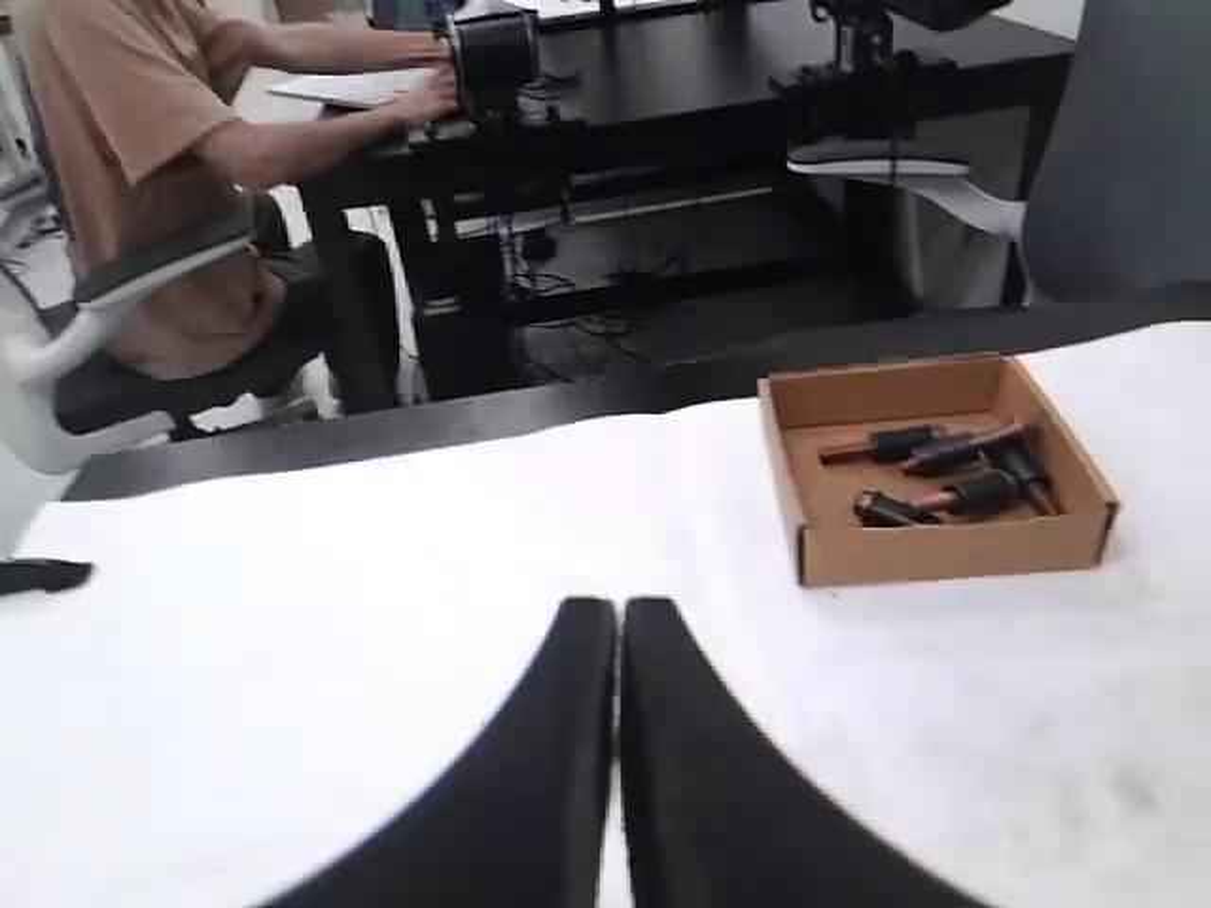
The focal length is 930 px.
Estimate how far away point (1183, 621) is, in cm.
43.1
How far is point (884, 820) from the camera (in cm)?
36.3
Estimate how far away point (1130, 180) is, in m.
1.089
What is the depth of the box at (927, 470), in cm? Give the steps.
True size ≈ 15.6 cm
Edge pixels: (776, 484), (1089, 456)
Apparent size = √((1089 − 776)² + (484 − 456)²) = 314 px
Distance from the camera = focal length × true size / apparent size = 930 × 15.6 / 314 = 46.2 cm
